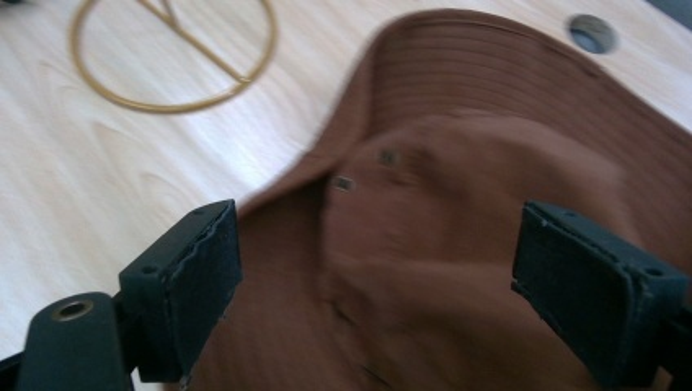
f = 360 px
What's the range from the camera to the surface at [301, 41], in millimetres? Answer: 292 millimetres
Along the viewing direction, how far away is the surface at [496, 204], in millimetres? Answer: 147 millimetres
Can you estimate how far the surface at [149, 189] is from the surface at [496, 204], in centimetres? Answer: 21.4 centimetres
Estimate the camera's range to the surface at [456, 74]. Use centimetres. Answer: 24.6 centimetres
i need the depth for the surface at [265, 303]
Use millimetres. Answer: 198 millimetres
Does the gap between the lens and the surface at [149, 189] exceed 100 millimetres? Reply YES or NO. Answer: YES
